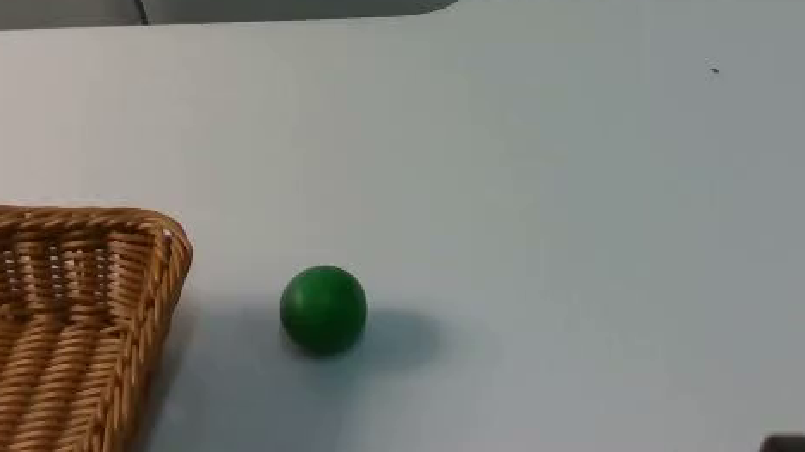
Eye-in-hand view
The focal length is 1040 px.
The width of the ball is 44 millimetres.
